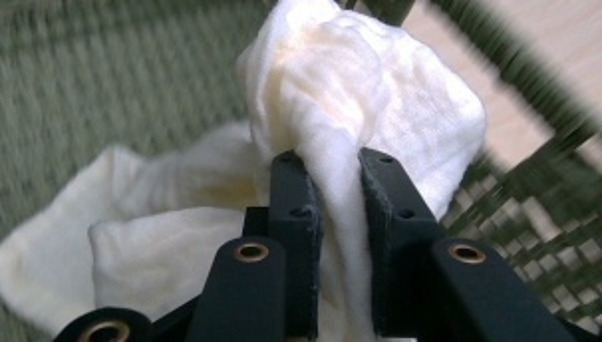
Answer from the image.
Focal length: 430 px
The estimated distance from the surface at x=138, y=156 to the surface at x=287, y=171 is 154 mm.
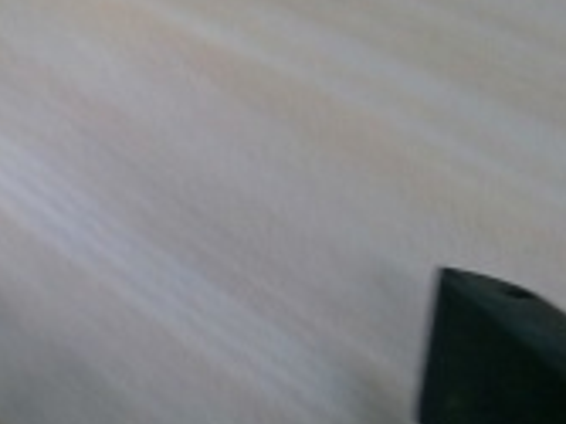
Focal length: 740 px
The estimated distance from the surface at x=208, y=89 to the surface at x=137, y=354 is 55 mm.
